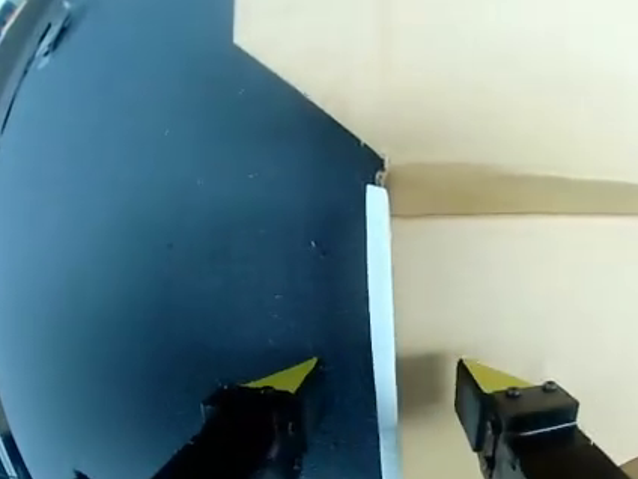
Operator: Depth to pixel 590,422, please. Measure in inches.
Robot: 3.6 in
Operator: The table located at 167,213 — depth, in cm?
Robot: 15.0 cm
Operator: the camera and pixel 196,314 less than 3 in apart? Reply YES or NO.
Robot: NO
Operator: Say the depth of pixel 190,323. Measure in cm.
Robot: 13.9 cm
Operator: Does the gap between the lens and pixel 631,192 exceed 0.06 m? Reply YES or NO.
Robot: YES
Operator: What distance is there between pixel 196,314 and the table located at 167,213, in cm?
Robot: 5.2 cm
